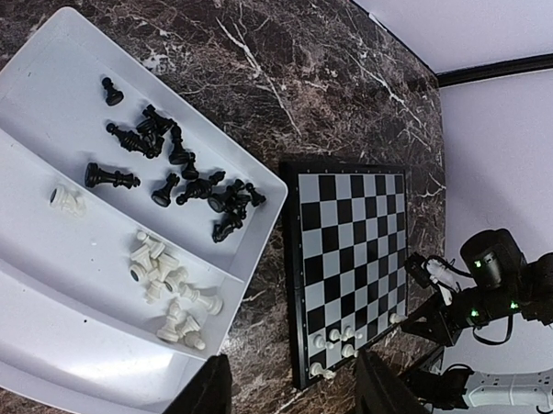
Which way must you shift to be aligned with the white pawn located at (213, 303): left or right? Horizontally, the white pawn located at (213, 303) is offset from the gripper to the left.
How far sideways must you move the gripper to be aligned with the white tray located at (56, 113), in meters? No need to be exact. The left/right displacement of the white tray located at (56, 113) relative to the tool tip is 0.18 m left.
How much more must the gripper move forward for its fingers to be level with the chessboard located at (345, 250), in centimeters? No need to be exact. The approach-axis offset between the TCP and the chessboard located at (345, 250) is 28 cm.
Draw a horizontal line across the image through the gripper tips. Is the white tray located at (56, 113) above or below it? In the image, the white tray located at (56, 113) is above the gripper tips.
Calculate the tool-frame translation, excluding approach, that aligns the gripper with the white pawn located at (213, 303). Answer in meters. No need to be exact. In the gripper's own frame, pointing the fingers straight at the white pawn located at (213, 303) calls for a shift of 0.07 m left and 0.11 m down.
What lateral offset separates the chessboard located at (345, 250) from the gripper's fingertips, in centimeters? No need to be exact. Centering the tool tip on the chessboard located at (345, 250) calls for a sideways translation of 7 cm right.
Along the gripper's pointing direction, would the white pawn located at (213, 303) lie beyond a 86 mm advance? yes
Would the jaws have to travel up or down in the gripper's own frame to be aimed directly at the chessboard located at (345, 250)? In gripper coordinates, pointing straight at the chessboard located at (345, 250) requires the gripper to move down.
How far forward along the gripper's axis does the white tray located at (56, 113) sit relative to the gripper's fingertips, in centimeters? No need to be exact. Along the tool axis, the white tray located at (56, 113) sits beyond the tool tip by 14 cm.
